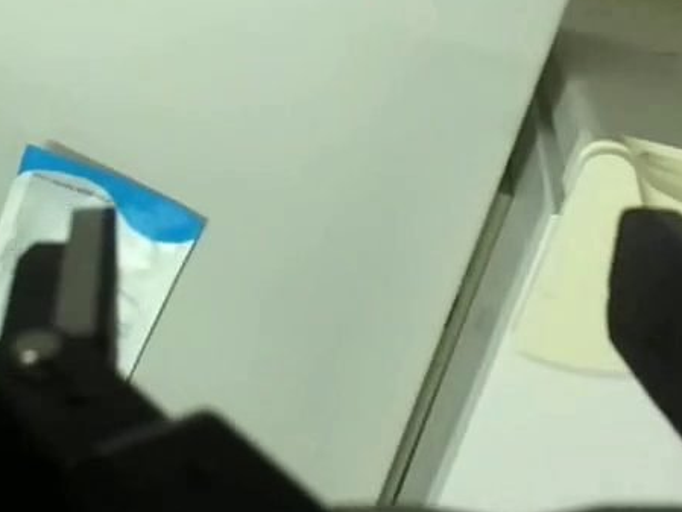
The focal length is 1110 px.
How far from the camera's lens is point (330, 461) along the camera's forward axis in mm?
845

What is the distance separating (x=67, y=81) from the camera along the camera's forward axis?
772 millimetres

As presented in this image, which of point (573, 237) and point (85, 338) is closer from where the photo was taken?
point (85, 338)

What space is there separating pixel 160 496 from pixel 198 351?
2.452ft

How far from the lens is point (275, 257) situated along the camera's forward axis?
79.5 cm

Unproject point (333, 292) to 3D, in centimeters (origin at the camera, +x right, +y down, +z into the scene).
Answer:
(-0.7, 2.5, 79.8)

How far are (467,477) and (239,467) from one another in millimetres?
577

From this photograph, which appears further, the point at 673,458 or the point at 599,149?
the point at 673,458

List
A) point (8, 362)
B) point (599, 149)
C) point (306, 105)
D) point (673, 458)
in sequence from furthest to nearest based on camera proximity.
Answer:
point (306, 105)
point (673, 458)
point (599, 149)
point (8, 362)

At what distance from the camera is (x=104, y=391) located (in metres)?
0.11

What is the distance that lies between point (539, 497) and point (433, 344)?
172mm

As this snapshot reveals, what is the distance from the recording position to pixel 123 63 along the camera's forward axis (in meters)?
0.76

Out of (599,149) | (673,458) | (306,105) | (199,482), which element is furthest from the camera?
(306,105)

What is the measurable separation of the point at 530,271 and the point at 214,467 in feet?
1.70

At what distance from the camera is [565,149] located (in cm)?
61.8

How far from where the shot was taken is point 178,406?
85.1 centimetres

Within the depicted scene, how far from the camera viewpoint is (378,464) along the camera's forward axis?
83.9 cm

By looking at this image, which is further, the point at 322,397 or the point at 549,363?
the point at 322,397

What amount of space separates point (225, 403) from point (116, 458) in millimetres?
756

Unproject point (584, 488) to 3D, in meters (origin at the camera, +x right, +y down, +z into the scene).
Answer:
(0.127, 0.124, 0.645)

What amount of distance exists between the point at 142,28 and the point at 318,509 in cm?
69.6

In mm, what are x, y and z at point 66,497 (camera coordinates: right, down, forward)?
(-25, 22, 102)

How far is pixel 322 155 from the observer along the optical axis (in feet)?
2.50
